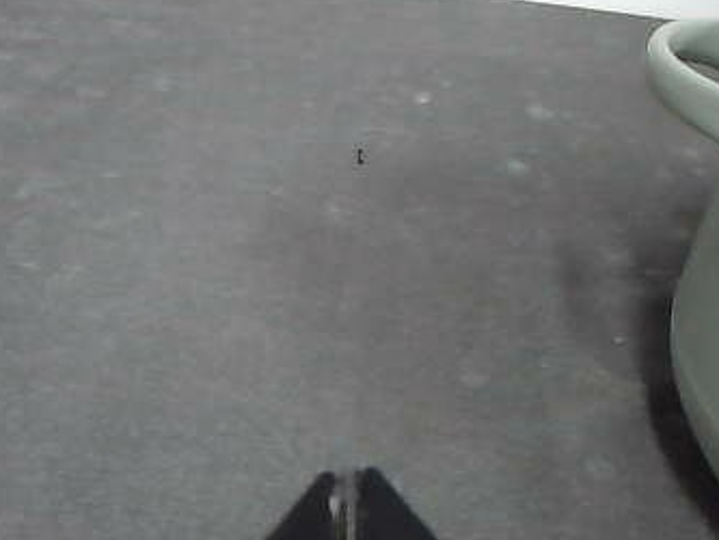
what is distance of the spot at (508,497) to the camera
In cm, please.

29.5 cm

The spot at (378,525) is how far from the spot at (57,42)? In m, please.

0.502 m

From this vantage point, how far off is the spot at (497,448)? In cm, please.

31.2 cm

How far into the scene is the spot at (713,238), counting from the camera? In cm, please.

28.8 cm

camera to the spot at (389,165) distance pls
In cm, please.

47.2 cm

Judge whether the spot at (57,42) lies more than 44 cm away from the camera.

Yes

